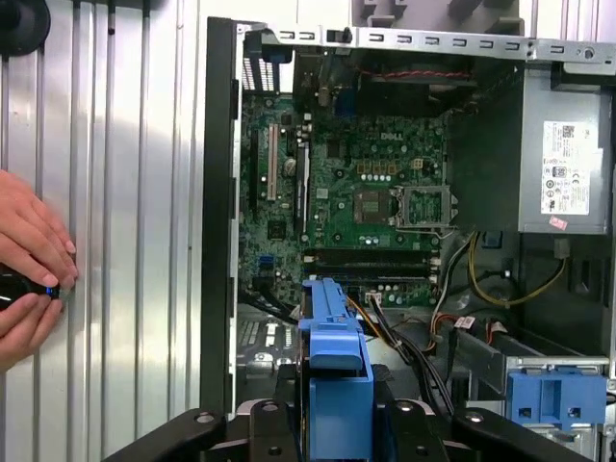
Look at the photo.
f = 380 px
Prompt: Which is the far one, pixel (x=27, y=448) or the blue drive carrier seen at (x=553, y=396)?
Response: Pixel (x=27, y=448)

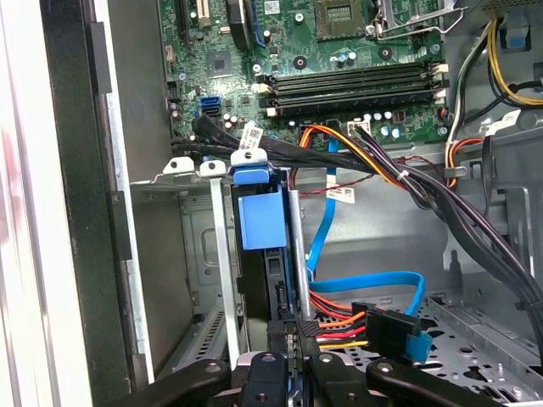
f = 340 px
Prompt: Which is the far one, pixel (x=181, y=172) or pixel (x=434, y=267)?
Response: Pixel (x=434, y=267)

